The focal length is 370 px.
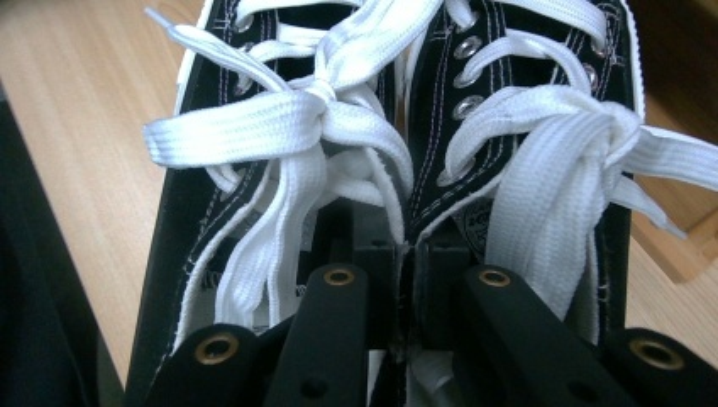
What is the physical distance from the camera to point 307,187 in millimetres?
88

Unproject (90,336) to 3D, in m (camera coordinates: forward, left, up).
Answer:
(0.256, 0.188, -0.094)

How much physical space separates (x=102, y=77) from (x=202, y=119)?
250 mm

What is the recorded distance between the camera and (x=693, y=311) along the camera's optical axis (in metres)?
0.221

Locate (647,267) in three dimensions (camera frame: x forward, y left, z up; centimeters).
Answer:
(22.8, -18.1, -4.0)

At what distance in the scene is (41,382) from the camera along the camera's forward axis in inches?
9.51

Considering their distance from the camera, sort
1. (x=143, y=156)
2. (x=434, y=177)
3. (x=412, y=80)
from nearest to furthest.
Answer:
1. (x=434, y=177)
2. (x=412, y=80)
3. (x=143, y=156)

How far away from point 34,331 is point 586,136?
0.333 meters

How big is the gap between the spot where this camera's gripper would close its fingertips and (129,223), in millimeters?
198

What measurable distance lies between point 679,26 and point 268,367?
376 mm

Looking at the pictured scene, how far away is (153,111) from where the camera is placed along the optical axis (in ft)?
0.848

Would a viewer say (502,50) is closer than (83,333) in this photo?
Yes

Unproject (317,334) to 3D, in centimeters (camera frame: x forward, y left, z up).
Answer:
(5.8, 0.6, -2.1)

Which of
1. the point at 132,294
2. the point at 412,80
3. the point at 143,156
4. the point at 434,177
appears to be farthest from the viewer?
the point at 143,156

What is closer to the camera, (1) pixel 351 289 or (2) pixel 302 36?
(1) pixel 351 289

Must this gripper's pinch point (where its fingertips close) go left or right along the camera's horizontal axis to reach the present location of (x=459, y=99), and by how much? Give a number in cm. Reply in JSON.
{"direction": "right", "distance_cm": 2.1}

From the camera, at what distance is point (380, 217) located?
0.306 feet

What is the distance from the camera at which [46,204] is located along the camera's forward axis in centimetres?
26.6

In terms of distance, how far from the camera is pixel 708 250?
223 mm

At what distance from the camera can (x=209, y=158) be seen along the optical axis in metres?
0.084

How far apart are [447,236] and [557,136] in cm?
3.3

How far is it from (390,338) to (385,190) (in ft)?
0.115

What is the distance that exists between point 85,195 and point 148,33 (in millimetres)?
132

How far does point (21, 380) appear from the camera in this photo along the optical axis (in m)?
0.238

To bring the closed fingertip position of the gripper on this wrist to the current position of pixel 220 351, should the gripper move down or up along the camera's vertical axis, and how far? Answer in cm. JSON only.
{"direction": "down", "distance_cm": 1.8}

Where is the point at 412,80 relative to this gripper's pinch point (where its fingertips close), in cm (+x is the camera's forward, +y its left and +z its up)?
(1.0, -0.9, 4.7)
